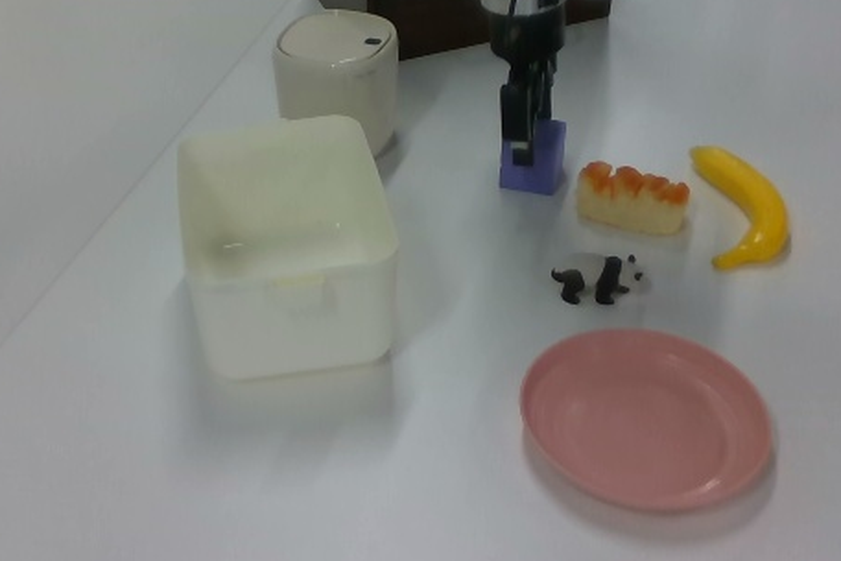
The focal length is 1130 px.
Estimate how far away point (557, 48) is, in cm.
111.0
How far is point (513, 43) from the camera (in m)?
1.10
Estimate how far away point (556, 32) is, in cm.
109.8
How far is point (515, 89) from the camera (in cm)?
109.9
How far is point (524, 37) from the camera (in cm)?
109.4
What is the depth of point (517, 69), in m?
1.12
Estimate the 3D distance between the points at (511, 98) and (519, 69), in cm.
3.4
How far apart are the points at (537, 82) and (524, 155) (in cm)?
7.6
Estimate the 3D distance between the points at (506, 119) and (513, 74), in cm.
4.6
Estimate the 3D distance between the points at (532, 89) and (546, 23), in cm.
7.2
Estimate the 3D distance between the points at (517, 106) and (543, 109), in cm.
13.4
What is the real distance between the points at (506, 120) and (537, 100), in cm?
4.4
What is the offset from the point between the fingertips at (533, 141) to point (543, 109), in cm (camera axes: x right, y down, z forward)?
1.5, -3.6, 2.4
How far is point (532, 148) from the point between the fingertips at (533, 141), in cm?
5.6
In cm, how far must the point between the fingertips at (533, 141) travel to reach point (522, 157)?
5.9
